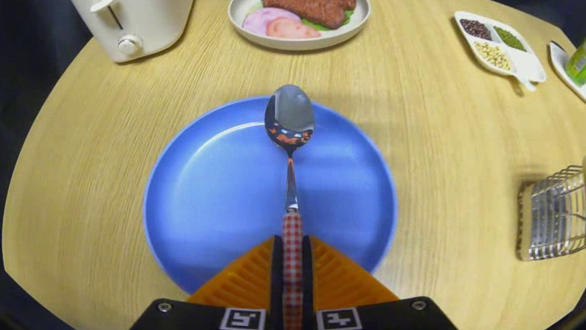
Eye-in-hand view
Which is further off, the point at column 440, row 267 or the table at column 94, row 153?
table at column 94, row 153
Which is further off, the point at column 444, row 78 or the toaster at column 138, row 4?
point at column 444, row 78
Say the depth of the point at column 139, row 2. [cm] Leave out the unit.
21.4
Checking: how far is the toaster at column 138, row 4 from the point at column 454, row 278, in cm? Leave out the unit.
47.3
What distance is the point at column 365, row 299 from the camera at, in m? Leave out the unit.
0.085
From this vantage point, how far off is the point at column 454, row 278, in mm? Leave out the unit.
190
